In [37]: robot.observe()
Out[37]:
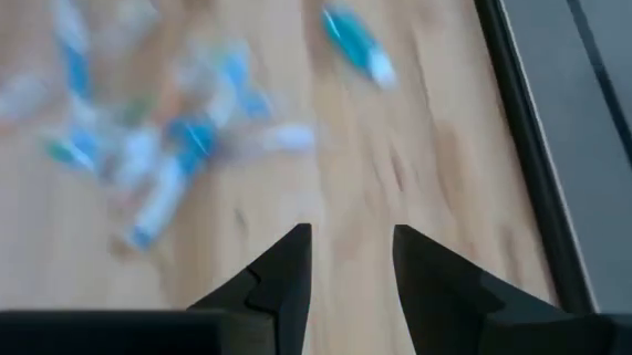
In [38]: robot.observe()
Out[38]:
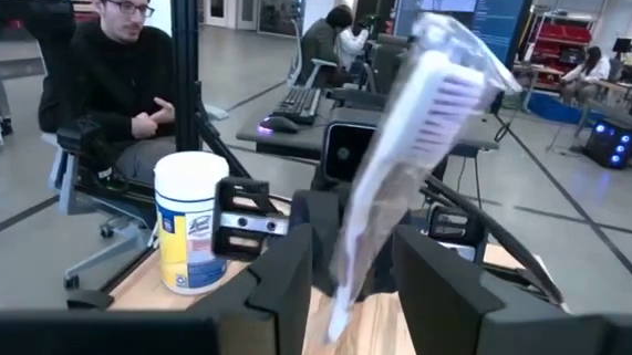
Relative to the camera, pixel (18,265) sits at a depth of 170.1 cm.
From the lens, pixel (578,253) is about 243.7 cm away.
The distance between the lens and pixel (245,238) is 26.4 cm.
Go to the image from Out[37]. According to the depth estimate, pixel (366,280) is 31.8 cm from the camera.
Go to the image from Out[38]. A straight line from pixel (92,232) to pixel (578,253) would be 308.0 cm long.
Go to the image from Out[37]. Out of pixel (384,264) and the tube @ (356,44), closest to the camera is pixel (384,264).
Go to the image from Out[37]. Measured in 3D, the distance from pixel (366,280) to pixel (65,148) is 27.9 cm.
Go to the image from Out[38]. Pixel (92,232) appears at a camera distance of 198.1 cm.
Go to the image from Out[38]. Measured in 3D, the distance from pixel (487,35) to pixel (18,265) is 215.1 cm.
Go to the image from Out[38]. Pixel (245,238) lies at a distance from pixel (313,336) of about 34.4 cm.
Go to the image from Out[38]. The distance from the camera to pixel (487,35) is 87.1 cm.
